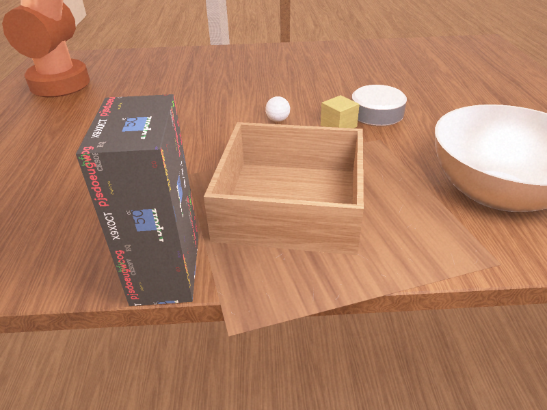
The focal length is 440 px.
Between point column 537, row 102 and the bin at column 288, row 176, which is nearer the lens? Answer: The bin at column 288, row 176
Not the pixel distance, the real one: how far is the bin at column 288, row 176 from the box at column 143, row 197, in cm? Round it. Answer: 27 centimeters
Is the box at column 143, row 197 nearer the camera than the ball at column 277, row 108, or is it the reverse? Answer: The box
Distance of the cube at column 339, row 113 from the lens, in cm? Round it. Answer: 65 centimeters
